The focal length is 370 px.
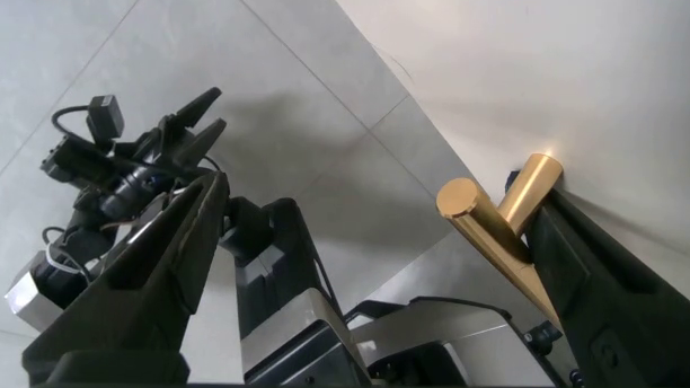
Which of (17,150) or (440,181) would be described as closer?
(17,150)

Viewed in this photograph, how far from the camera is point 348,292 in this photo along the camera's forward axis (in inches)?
40.05

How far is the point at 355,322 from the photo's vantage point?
2.375ft

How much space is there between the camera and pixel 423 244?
977 mm

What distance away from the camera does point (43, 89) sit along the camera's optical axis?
529 millimetres

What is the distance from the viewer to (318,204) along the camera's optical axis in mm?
807

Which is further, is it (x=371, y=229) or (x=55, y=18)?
(x=371, y=229)

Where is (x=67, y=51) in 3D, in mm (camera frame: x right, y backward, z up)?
(-396, -512, 204)

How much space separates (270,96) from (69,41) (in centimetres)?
28.8

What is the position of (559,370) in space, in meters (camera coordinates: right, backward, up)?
(0.328, -0.559, -0.269)

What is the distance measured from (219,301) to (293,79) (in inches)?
22.38

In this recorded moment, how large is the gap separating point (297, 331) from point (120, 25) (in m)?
0.489

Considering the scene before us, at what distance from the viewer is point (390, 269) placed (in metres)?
1.011

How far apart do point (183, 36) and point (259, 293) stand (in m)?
0.399

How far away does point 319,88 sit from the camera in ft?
2.024

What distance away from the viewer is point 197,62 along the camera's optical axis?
0.550 metres

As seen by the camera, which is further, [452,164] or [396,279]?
[396,279]

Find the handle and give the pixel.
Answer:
(495,227)
